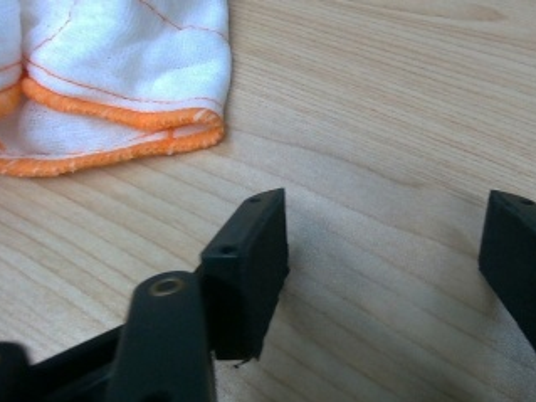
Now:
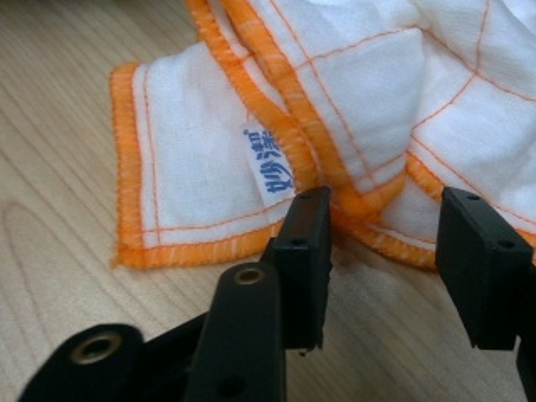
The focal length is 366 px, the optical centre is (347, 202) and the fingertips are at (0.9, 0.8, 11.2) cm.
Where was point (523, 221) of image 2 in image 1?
[161, 104]
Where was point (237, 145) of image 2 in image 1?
out of view
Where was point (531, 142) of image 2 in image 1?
[151, 30]
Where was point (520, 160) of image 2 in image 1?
[127, 49]
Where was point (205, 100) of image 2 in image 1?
out of view
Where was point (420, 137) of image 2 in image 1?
[35, 58]
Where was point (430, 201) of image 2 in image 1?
[57, 114]
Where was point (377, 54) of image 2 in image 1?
out of view
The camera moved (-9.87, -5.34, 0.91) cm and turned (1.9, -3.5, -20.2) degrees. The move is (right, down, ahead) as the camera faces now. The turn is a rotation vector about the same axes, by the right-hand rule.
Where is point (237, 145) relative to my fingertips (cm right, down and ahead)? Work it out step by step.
Same point in image 1: out of view, so can't triangulate
Depth ~ 12.3 cm
Right of the camera = (x - centre x) * depth / focal length = (237 - 347) * 12.3 / 366 = -3.7 cm
Down from the camera = (y - centre y) * depth / focal length = (145 - 202) * 12.3 / 366 = -1.9 cm
Offset = (right, down, depth) - fingertips = (-3.7, -1.9, 12.3) - (0.9, 0.8, 11.2) = (-4.6, -2.7, 1.1) cm
If I closed now, would that point be between the fingertips? no
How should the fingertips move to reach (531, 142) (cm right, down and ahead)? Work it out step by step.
Same point in image 1: (151, 30)
Lens distortion: small
Corrected for the turn = (151, 30) rotated by (-1.9, 3.5, 20.2) degrees = (247, -2)
Disparity in x = 247 - 531 = -284 px
Pixels from centre = 247 - 347 = -100 px
Depth = (focal length * move right - pixels from centre * move ahead) / disparity = (366 * (-9.87) - (-100) * 0.91) / (-284) = (-3612.42 - (-91)) / (-284) = -3521.42 / (-284) = 12.4 cm
Right of the camera = (x - centre x) * depth / focal length = (531 - 347) * 12.4 / 366 = 6.2 cm
Down from the camera = (y - centre y) * depth / focal length = (142 - 202) * 12.4 / 366 = -2.0 cm
Offset = (right, down, depth) - fingertips = (6.2, -2.0, 12.4) - (0.9, 0.8, 11.2) = (5.3, -2.8, 1.2) cm
If I closed now, would that point be between the fingertips? no
